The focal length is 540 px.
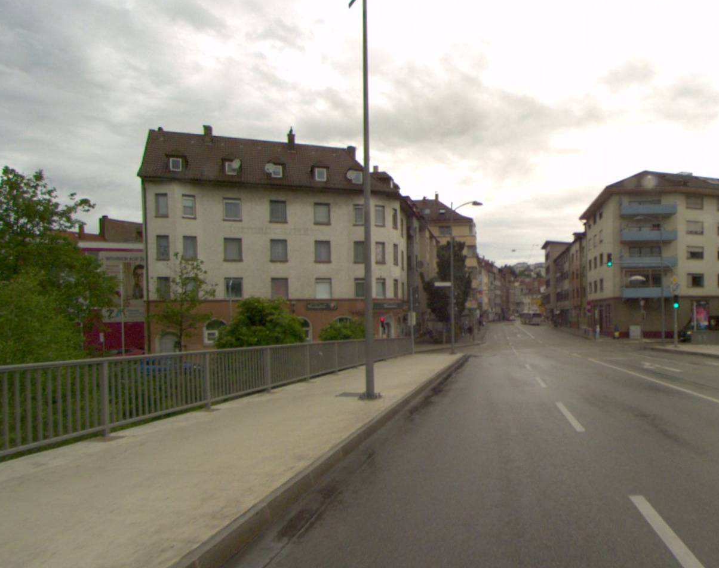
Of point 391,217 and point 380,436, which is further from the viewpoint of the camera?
point 391,217

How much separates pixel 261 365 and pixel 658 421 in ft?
27.6

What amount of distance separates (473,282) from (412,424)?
57.9 m

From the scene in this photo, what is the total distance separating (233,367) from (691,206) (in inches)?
2307

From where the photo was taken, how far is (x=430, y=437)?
8.05m

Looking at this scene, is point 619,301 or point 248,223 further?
point 619,301

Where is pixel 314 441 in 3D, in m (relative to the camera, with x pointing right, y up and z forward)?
(-0.56, -2.17, 7.69)

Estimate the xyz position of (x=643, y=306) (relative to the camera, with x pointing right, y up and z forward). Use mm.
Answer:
(30309, -2207, 53004)

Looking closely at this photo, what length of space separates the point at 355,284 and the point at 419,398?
1407 inches

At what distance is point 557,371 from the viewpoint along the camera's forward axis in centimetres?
2595

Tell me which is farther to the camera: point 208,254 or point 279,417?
point 208,254

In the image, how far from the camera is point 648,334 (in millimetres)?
53417

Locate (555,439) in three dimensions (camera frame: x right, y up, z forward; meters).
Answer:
(3.58, -2.85, 9.27)

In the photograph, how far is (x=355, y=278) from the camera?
47867 millimetres

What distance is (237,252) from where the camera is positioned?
4711 centimetres

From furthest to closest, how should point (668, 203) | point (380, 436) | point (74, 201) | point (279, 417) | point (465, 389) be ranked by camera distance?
point (668, 203)
point (74, 201)
point (465, 389)
point (279, 417)
point (380, 436)

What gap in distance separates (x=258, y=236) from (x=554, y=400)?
116 feet

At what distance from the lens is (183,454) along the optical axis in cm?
731

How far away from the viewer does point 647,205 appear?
5455 cm

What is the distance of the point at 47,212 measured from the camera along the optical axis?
3421cm

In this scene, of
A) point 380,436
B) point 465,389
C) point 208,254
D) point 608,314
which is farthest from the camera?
point 608,314

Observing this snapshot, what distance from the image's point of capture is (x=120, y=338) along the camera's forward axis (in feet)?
177

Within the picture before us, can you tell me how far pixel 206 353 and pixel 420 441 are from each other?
40.1m
